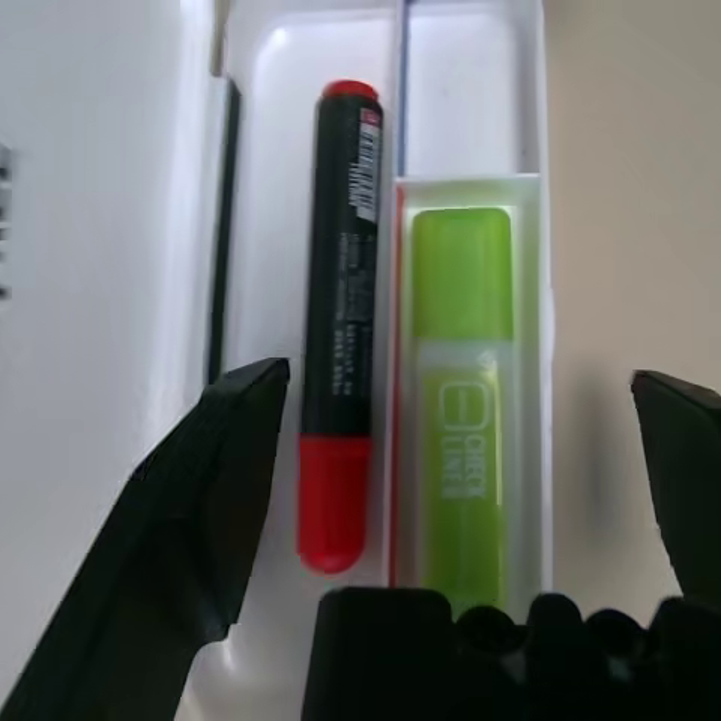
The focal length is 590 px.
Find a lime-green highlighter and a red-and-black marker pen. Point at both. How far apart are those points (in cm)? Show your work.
Lime-green highlighter: pixel (461, 284), depth ≈ 14.5 cm
Red-and-black marker pen: pixel (335, 413), depth ≈ 14.0 cm
Offset across the image ≈ 4.3 cm
Depth offset = 14.5 - 14.0 = 0.5 cm
Total distance = √(offset across the image² + depth offset²) = √(4.3² + 0.5²) = 4.3 cm
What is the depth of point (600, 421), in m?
0.150
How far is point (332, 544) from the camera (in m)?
0.139
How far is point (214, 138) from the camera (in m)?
0.158
